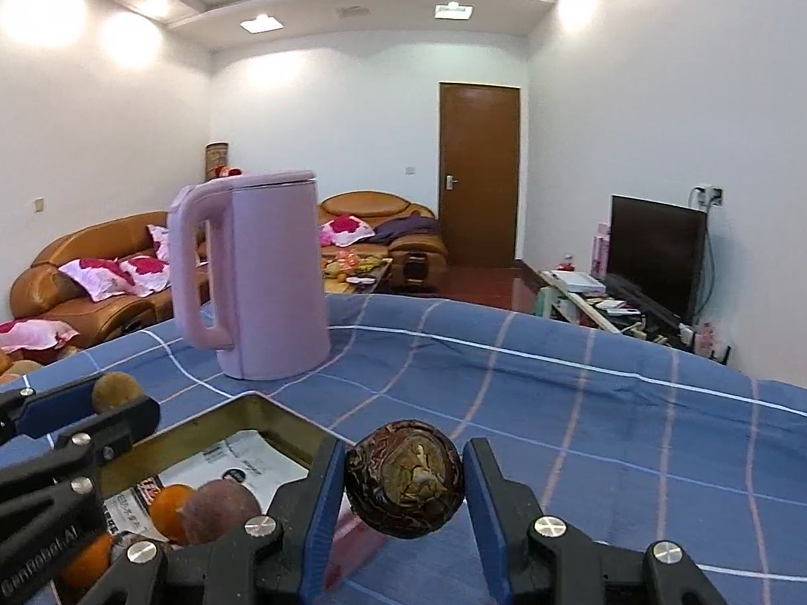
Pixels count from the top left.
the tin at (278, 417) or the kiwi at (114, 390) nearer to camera kiwi
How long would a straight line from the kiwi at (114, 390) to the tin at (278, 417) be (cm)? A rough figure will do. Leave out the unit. 15
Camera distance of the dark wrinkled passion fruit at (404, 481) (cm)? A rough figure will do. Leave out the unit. 11
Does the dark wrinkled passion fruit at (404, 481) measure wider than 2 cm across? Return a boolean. True
